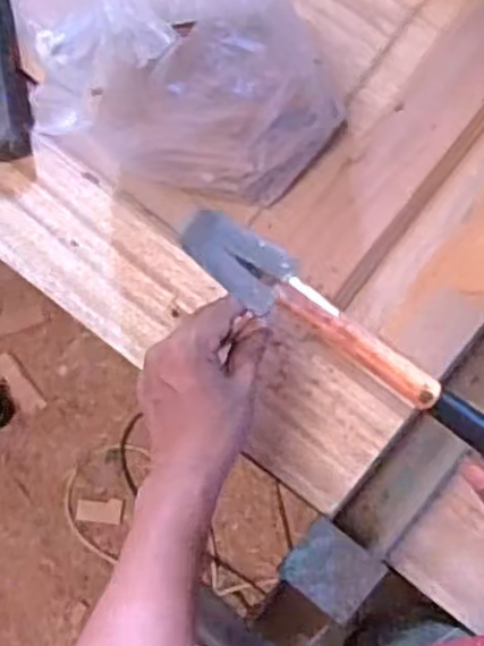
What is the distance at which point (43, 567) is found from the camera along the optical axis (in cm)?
154.1

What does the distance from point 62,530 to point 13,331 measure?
1.468 feet

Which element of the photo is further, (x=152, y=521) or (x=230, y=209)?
(x=230, y=209)

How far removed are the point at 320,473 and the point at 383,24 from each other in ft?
1.209

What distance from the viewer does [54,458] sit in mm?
1561

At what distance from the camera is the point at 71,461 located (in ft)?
5.075

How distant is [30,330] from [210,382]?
132.2cm

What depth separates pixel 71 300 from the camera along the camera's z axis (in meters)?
0.678

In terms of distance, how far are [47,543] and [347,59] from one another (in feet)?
3.807

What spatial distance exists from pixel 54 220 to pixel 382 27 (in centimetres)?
31.1

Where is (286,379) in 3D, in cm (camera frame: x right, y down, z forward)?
(3.4, 4.3, 63.2)

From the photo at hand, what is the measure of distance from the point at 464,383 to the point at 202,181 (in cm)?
25.0

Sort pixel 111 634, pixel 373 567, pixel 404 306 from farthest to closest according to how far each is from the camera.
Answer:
pixel 404 306, pixel 373 567, pixel 111 634

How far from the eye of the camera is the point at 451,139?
2.137ft

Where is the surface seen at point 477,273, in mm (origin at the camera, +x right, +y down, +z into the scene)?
(179, -37, 623)

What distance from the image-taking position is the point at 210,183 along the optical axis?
64.1cm

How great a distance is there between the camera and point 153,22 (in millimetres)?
506

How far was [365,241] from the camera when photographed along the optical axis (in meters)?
0.640

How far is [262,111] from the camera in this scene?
1.948 ft

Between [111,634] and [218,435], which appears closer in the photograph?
[111,634]

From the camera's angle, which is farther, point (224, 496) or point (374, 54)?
point (224, 496)

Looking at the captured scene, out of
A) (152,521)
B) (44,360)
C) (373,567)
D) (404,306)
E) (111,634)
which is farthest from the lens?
(44,360)

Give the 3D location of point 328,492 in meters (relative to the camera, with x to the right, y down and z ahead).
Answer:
(0.065, 0.128, 0.615)
